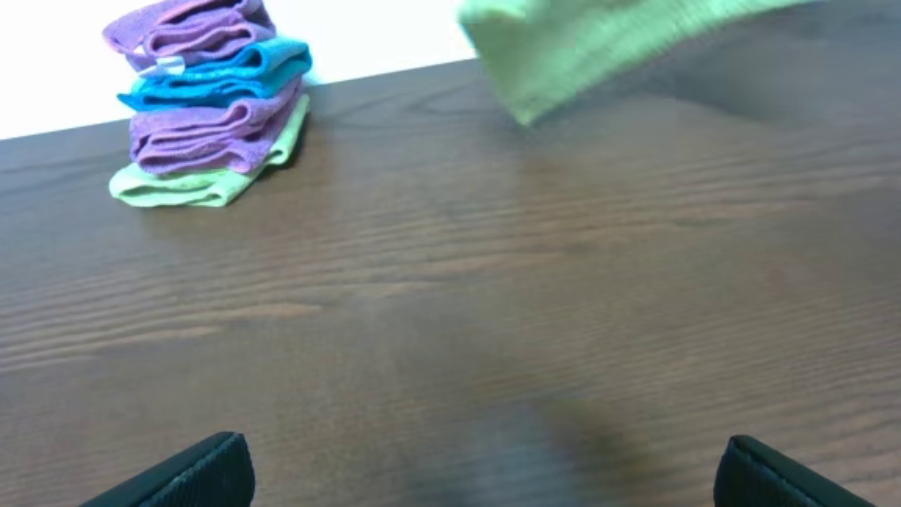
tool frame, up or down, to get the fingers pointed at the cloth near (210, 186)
Down.
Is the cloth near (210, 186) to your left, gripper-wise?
Yes.
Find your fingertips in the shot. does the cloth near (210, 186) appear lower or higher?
Higher.
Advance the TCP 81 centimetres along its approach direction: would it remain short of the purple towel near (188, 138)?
No.
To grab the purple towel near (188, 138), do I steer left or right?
Left.
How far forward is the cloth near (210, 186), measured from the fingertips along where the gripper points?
About 33.0 centimetres.
